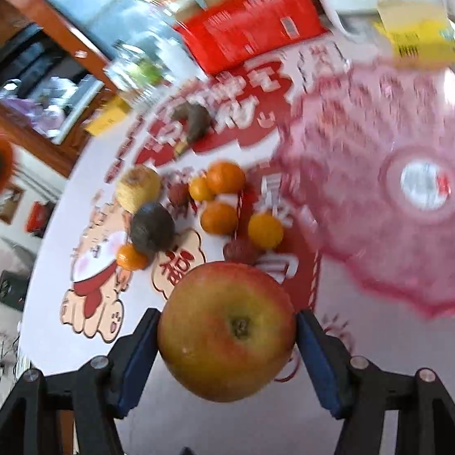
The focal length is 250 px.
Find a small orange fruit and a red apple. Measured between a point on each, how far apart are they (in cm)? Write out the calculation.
Small orange fruit: pixel (219, 218), depth ≈ 25.3 cm
Red apple: pixel (226, 335), depth ≈ 9.0 cm
Offset across the image ≈ 6.2 cm
Depth offset = 25.3 − 9.0 = 16.3 cm
Total distance = √(offset across the image² + depth offset²) = √(6.2² + 16.3²) = 17.4 cm
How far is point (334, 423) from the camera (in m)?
0.152
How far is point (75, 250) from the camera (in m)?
0.447
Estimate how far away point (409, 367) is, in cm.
14.2
